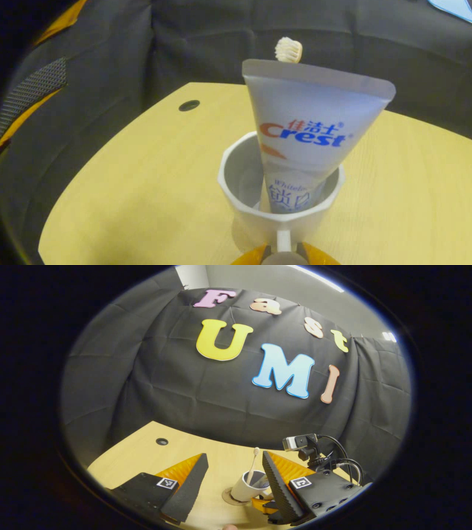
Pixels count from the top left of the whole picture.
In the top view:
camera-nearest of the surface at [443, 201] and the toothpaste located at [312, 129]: The toothpaste located at [312, 129]
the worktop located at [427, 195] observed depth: 16 cm
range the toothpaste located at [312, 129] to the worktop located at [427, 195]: 27 cm
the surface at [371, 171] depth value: 22 cm
